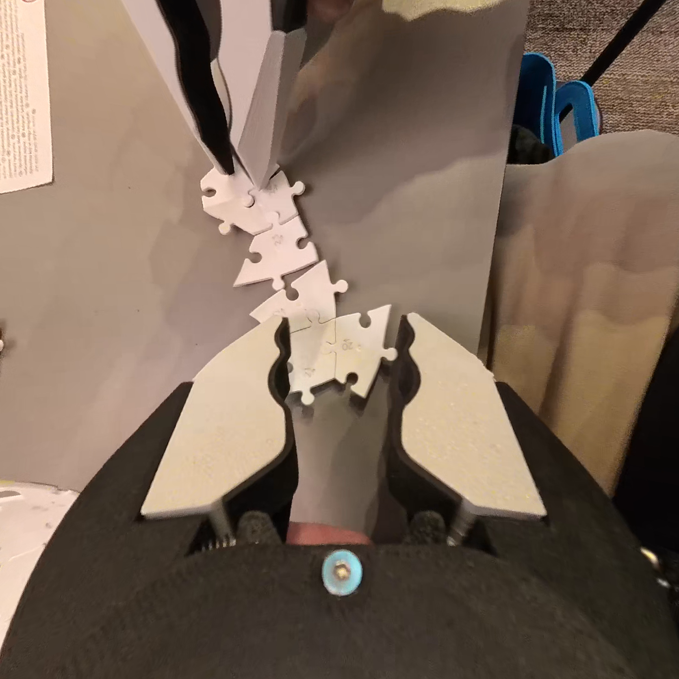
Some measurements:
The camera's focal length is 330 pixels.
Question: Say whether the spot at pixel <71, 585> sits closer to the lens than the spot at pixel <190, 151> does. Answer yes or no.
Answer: yes

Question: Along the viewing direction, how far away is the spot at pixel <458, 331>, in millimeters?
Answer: Estimated at 141 mm.

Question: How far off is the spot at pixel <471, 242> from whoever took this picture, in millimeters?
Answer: 143 mm from the camera.

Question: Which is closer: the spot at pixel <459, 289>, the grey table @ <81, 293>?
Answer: The spot at pixel <459, 289> is in front.

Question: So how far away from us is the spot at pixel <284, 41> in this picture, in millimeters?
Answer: Looks like 98 mm.

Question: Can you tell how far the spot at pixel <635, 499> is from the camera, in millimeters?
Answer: Close to 116 mm.

